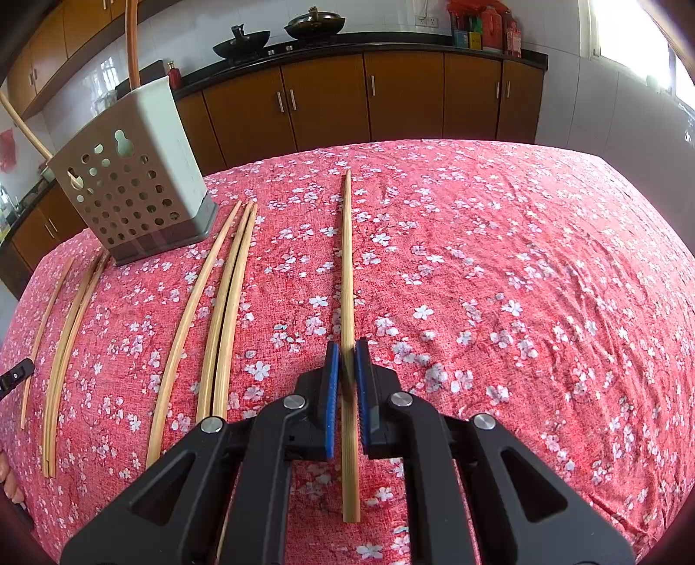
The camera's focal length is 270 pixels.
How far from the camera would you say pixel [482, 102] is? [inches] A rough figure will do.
43 inches
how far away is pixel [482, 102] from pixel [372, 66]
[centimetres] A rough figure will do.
65 centimetres
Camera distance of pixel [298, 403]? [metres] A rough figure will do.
0.07 metres
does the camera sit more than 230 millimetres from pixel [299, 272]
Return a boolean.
false
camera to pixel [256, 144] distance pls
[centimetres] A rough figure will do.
114 centimetres
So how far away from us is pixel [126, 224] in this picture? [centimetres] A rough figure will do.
18 centimetres
